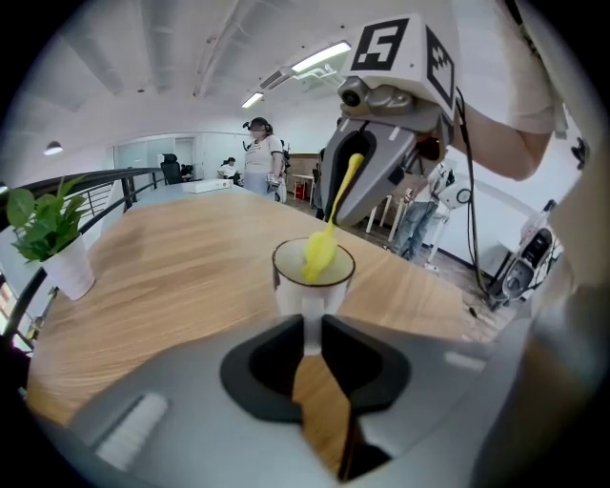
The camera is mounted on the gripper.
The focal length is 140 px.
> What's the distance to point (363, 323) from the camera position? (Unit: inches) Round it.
~3 inches.
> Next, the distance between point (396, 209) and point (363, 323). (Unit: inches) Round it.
~137 inches.
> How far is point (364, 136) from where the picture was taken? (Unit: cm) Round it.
~11 centimeters.
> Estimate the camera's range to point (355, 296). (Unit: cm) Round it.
~21 centimeters.
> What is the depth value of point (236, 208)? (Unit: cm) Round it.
~56 centimeters.
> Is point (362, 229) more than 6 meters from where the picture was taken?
No.
